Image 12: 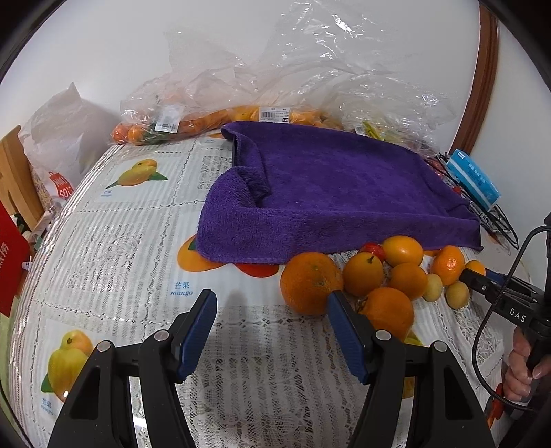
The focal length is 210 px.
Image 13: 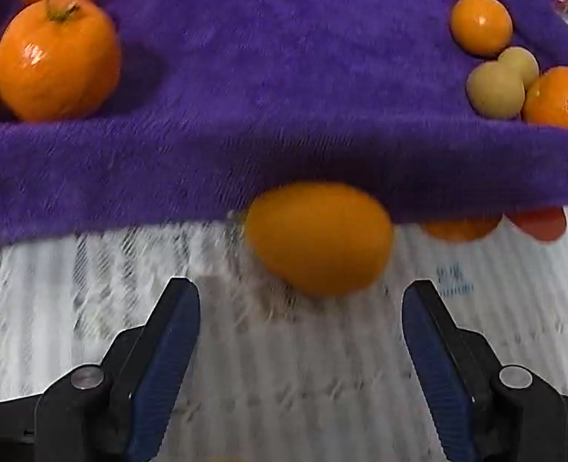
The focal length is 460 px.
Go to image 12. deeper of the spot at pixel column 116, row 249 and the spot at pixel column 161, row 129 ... the spot at pixel column 161, row 129
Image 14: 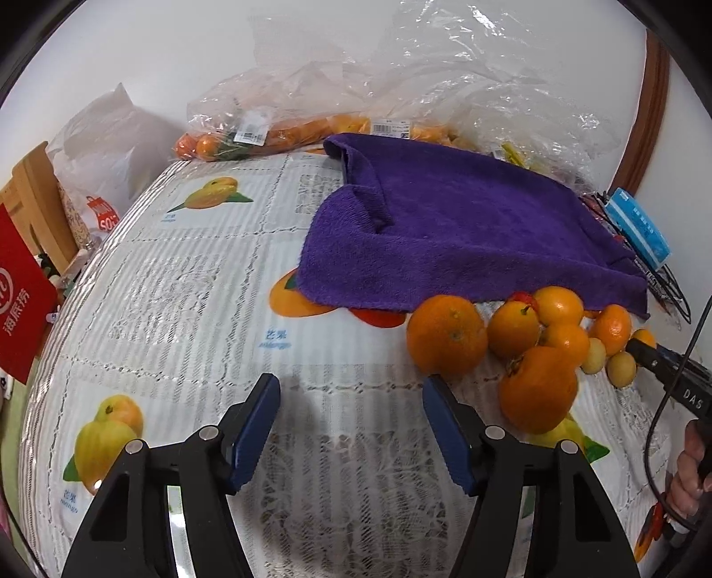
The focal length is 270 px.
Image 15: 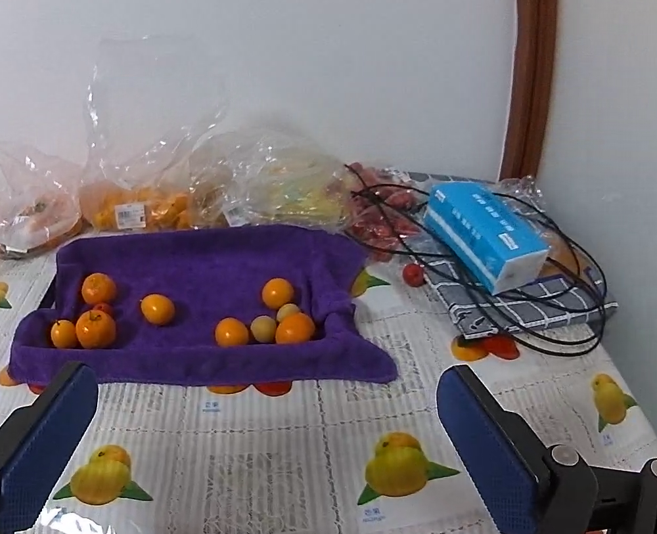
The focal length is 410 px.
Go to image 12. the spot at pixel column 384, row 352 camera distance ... 2.4 inches
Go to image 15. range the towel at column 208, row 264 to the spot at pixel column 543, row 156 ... 23.2 inches
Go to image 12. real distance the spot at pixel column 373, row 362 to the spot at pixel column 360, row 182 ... 9.7 inches
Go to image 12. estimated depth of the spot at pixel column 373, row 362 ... 2.4 inches
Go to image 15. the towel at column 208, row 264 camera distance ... 19.5 inches
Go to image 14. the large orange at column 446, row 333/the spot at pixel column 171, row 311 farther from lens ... the spot at pixel column 171, row 311
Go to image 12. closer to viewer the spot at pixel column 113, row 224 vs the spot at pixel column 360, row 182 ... the spot at pixel column 113, row 224
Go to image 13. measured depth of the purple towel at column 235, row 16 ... 7.4 inches
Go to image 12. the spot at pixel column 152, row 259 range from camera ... 6.0 inches
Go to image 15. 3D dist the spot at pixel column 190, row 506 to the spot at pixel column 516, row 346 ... 13.9 inches
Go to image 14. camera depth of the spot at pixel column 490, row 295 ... 6.4 inches
